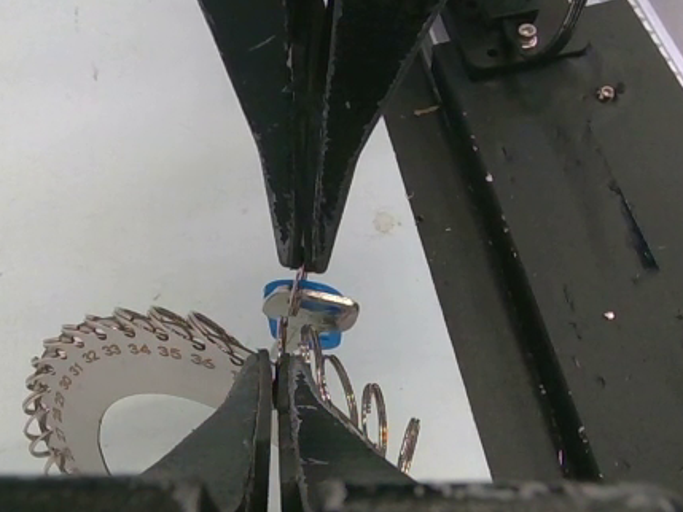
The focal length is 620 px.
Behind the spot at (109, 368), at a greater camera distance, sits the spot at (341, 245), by 13.5 cm.
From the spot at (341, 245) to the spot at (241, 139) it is 8.9 cm.
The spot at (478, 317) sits 30.7 cm from the camera.
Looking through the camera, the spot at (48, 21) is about 40.3 cm away.
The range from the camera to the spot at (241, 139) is 35.3 cm.
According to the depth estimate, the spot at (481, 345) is 30.0 cm from the camera.
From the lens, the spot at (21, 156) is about 34.9 cm away.
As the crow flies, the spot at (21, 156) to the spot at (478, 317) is 27.0 cm.
